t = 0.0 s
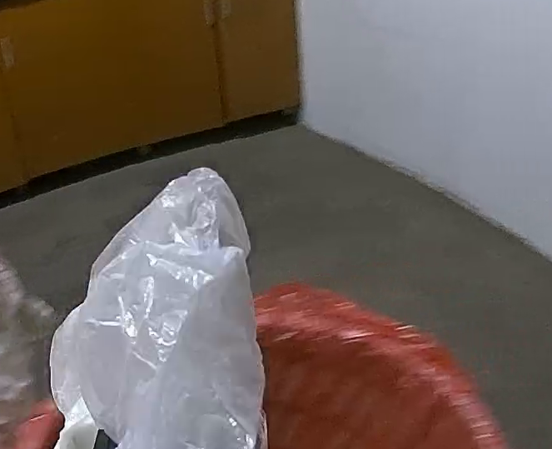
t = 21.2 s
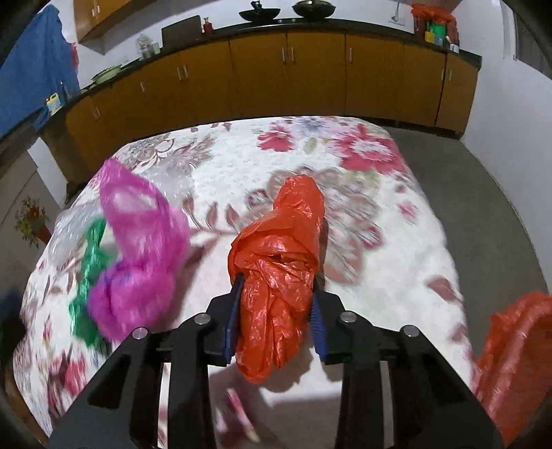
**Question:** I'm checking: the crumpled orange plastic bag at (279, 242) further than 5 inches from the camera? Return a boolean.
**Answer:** False

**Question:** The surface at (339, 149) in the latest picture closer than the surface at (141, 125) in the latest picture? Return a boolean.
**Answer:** True

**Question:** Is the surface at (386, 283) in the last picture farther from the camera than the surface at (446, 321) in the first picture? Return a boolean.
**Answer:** False

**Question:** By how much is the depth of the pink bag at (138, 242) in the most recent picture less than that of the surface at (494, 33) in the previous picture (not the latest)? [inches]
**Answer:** 46.3 inches

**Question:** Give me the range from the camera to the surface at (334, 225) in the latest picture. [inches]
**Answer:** 6.8 inches

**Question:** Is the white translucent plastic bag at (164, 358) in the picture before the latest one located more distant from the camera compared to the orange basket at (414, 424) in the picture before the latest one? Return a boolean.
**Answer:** False

